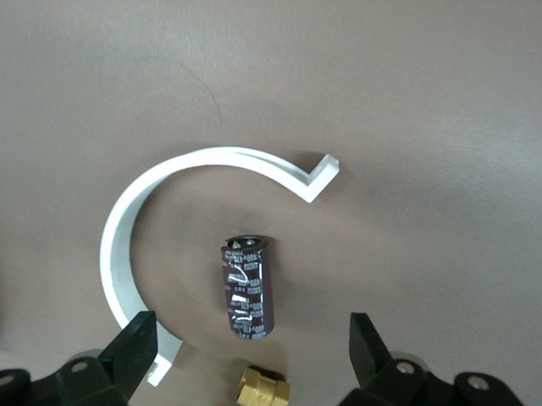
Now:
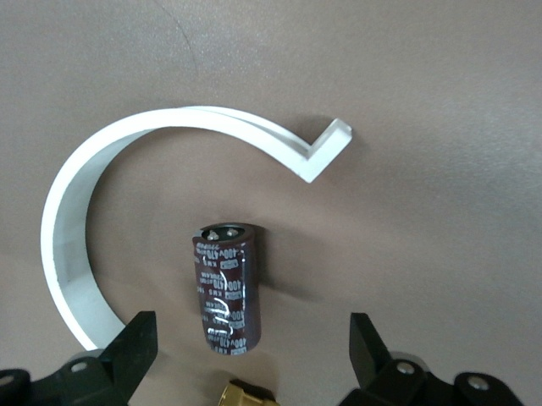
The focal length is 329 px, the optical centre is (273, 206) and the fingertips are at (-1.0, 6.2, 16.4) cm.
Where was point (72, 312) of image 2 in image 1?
[123, 309]
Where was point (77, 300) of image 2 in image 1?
[125, 299]
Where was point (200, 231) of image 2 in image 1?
[225, 242]
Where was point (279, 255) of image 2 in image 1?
[287, 258]
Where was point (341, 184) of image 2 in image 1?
[333, 203]
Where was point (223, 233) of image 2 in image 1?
[244, 242]
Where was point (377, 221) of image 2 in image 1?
[361, 229]
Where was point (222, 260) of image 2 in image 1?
[245, 263]
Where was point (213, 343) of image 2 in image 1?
[238, 331]
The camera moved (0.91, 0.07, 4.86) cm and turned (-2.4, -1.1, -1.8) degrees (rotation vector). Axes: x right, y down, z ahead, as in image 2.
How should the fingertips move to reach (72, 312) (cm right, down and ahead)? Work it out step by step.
In image 1: (123, 309)
Lens distortion: small
Without the rotation = (123, 309) rotated by (2.4, 1.1, 1.8) degrees = (129, 289)
Parallax in x = 129 - 72 = 57 px
Pixels from centre = 129 - 273 = -144 px
Depth = (focal length * move right - pixels from centre * move ahead) / parallax = (329 * 0.91 - (-144) * 4.86) / 57 = (299.39 - (-699.84)) / 57 = 999.23 / 57 = 17.5 cm
Right of the camera = (x - centre x) * depth / focal length = (72 - 273) * 17.5 / 329 = -10.7 cm
Down from the camera = (y - centre y) * depth / focal length = (312 - 206) * 17.5 / 329 = 5.6 cm
Offset = (right, down, depth) - fingertips = (-10.7, 5.6, 17.5) - (-1.0, 6.2, 16.4) = (-9.7, -0.6, 1.1) cm
If I closed now, would that point be between the fingertips? no
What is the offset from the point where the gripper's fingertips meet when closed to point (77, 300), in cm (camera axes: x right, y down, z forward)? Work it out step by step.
In image 1: (125, 299)
Lens distortion: small
Without the rotation = (125, 299) rotated by (2.4, 1.1, 1.8) degrees = (131, 279)
Parallax in x = 131 - 77 = 54 px
Pixels from centre = 131 - 273 = -142 px
Depth = (focal length * move right - pixels from centre * move ahead) / parallax = (329 * 0.91 - (-142) * 4.86) / 54 = (299.39 - (-690.12)) / 54 = 989.51 / 54 = 18.3 cm
Right of the camera = (x - centre x) * depth / focal length = (77 - 273) * 18.3 / 329 = -10.9 cm
Down from the camera = (y - centre y) * depth / focal length = (300 - 206) * 18.3 / 329 = 5.2 cm
Offset = (right, down, depth) - fingertips = (-10.9, 5.2, 18.3) - (-1.0, 6.2, 16.4) = (-9.9, -1.0, 1.9) cm
If I closed now, would that point be between the fingertips? no
